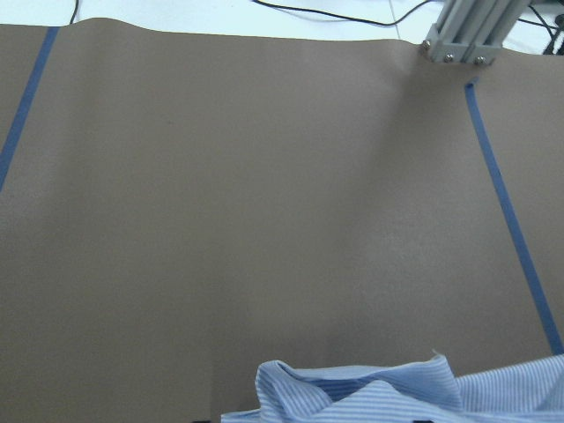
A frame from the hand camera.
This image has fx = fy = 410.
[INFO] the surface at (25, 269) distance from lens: 0.27 metres.
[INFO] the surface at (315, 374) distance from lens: 0.25 metres.
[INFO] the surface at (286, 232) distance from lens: 0.30 metres.
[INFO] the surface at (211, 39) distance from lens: 0.40 metres.
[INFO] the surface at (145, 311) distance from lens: 0.27 metres.
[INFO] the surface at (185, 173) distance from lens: 0.32 metres.
